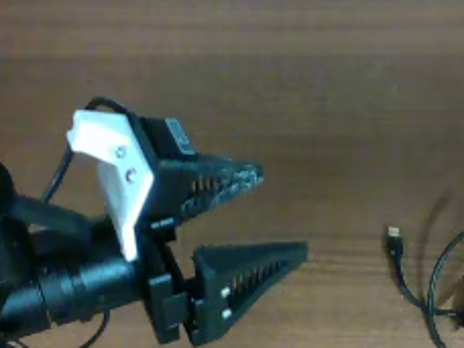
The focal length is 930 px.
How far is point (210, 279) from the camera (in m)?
0.513
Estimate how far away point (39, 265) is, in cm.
52.2
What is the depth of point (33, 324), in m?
0.528
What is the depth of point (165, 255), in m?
0.578
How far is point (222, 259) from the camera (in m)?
0.520
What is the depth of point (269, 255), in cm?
54.1
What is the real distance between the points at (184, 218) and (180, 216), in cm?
0.4
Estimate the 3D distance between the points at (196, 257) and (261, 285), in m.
0.059
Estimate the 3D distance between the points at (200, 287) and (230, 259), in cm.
2.4
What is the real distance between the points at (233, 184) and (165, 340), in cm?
11.8
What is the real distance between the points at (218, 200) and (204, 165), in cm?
3.5
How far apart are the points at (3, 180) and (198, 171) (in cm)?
15.0
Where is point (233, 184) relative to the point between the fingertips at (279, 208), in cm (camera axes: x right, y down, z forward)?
-3.0, -1.7, 2.2
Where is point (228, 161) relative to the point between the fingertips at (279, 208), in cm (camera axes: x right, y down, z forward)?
-3.2, -3.0, 0.8
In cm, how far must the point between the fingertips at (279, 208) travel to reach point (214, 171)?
4.8
